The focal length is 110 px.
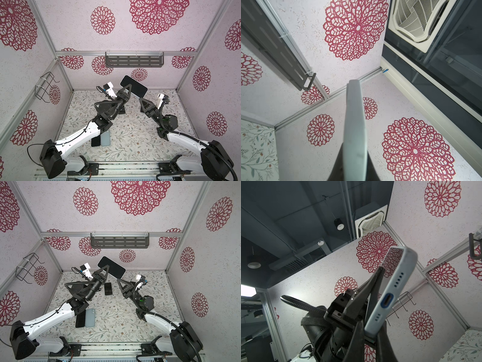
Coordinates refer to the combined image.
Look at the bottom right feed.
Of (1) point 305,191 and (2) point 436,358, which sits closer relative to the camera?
(2) point 436,358

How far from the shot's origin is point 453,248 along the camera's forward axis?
1.565 feet

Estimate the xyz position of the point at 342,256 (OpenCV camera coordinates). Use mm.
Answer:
(-147, -112, 869)

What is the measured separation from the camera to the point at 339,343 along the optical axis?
17.9 centimetres

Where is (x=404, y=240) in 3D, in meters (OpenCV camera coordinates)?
(0.357, -0.234, 0.820)

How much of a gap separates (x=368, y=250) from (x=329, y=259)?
0.327 metres

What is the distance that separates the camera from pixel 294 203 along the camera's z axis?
2.341 m

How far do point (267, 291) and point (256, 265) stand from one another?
1612mm

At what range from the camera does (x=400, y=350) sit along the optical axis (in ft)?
2.148

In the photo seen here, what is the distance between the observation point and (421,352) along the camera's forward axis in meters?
0.643

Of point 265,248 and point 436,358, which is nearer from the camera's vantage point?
point 436,358

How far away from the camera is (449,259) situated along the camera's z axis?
0.550m

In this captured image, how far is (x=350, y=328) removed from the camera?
166 millimetres

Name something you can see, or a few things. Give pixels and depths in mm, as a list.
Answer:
- charging port (387,300): 74 mm
- pale blue phone case (391,290): 72 mm

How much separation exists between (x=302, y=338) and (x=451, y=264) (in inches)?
38.99

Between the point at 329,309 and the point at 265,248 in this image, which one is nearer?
the point at 329,309

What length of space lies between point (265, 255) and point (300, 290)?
2.265 metres

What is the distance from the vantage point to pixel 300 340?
0.705m
